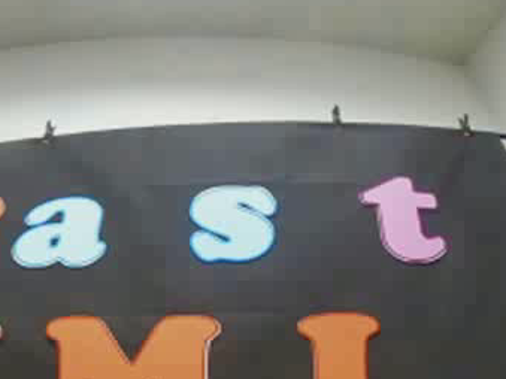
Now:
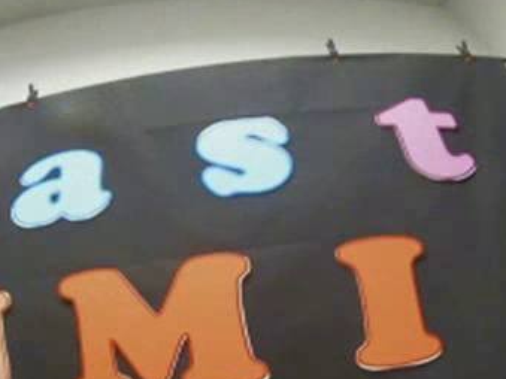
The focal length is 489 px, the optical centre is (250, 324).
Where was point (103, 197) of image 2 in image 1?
[98, 248]
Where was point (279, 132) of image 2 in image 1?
[268, 202]
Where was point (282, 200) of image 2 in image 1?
[259, 270]
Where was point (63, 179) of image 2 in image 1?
[64, 225]
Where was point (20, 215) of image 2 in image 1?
[20, 254]
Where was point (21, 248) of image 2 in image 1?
[17, 285]
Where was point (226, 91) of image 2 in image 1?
[227, 154]
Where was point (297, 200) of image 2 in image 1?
[273, 271]
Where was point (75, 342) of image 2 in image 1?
[54, 378]
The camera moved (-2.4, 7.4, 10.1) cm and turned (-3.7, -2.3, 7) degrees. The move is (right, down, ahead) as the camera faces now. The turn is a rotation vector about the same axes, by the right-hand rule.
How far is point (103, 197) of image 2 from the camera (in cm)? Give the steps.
In image 1: (98, 248)
Lens distortion: too large to triangulate
Estimated depth ≈ 96.2 cm
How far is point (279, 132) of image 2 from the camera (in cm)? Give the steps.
In image 1: (268, 202)
Lens distortion: too large to triangulate
Estimated depth ≈ 97.0 cm
